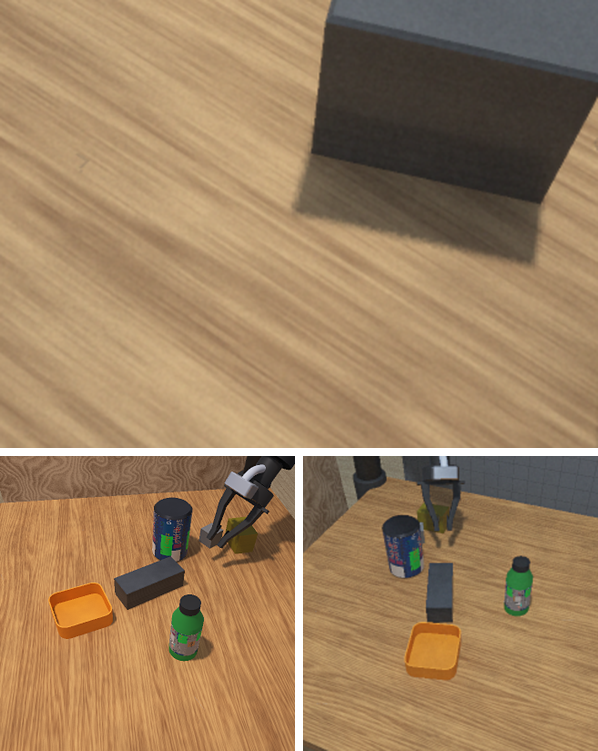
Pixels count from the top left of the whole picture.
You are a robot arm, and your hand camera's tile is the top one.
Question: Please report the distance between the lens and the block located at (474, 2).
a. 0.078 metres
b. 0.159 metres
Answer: b.

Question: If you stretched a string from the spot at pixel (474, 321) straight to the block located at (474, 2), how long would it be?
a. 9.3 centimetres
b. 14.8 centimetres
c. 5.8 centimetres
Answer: c.

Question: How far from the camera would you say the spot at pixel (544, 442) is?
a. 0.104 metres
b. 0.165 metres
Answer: b.

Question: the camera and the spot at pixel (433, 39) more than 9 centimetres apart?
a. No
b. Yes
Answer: b.

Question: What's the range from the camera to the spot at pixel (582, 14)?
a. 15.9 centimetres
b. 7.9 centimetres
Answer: a.

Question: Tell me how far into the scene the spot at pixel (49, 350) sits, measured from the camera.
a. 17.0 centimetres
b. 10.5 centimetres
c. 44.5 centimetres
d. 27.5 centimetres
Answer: a.

